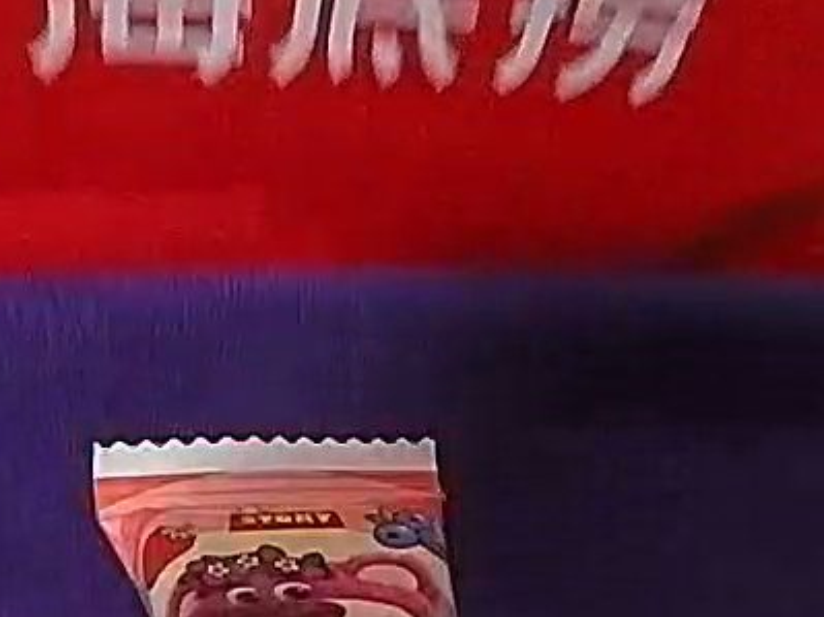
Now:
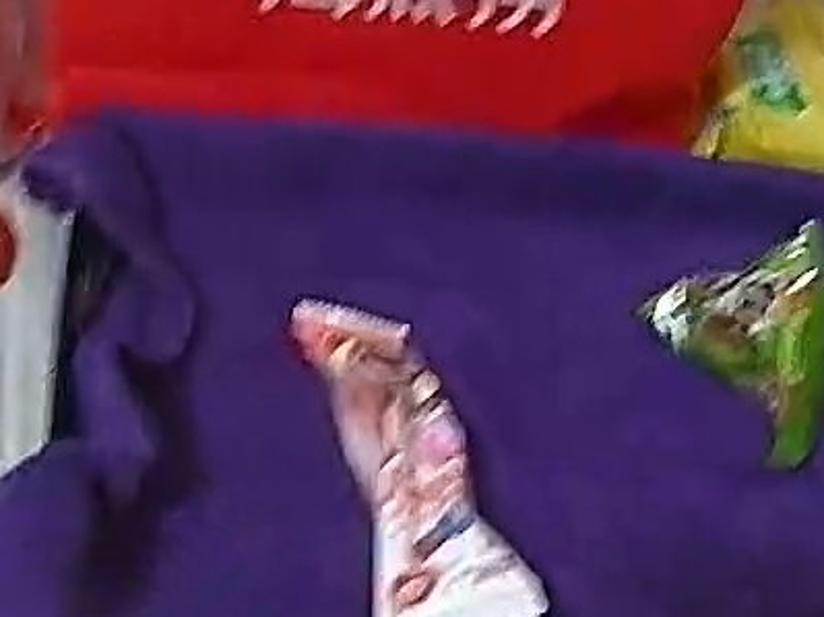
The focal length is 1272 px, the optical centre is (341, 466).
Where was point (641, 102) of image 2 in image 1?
[806, 204]
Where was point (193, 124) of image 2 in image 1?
out of view
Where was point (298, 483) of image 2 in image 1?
out of view
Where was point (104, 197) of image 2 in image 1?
out of view
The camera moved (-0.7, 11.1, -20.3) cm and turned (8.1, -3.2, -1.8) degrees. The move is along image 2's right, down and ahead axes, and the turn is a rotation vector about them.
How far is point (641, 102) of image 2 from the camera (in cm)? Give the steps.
Match in image 1: (806, 204)
Lens distortion: too large to triangulate
Depth by eye ≈ 41.3 cm
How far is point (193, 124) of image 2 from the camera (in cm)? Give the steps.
Match in image 1: out of view, so can't triangulate
Depth by eye ≈ 39.5 cm
